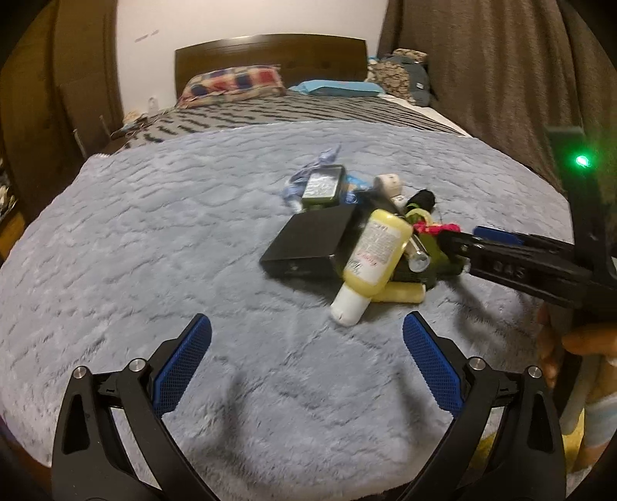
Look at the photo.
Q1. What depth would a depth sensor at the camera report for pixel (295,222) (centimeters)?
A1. 22.3 centimetres

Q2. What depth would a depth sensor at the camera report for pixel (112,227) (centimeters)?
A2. 24.7 centimetres

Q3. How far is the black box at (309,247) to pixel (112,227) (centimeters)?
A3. 28.5 centimetres

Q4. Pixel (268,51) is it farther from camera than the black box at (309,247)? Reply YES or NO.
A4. YES

